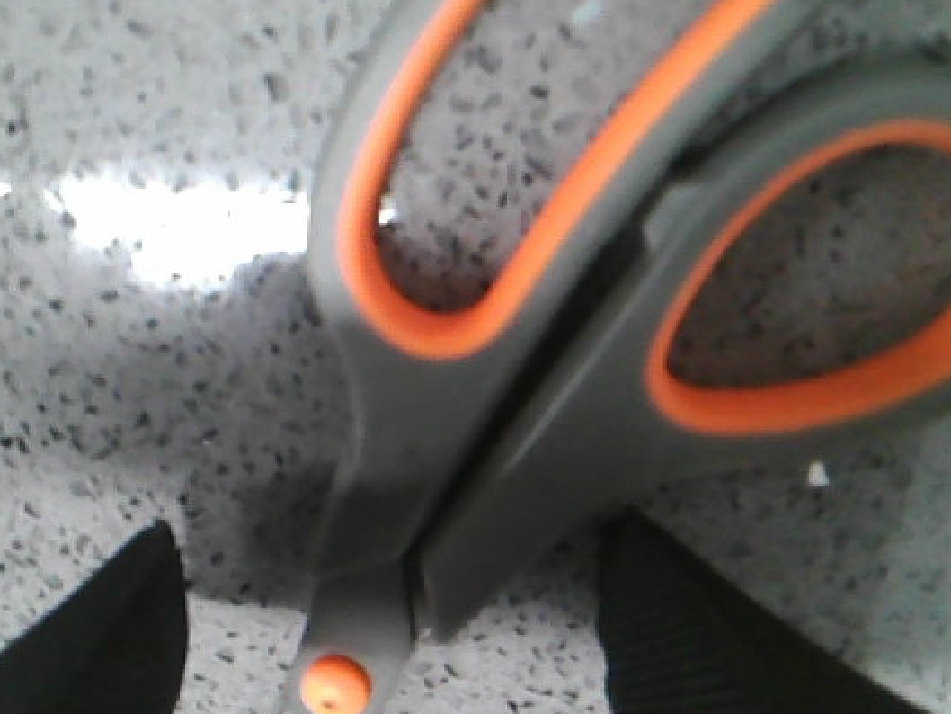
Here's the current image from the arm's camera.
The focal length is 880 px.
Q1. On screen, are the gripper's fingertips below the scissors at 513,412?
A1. Yes.

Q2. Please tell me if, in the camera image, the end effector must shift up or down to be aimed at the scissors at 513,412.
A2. Move the hand up.

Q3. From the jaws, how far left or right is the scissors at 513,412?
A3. About 0.013 metres right.

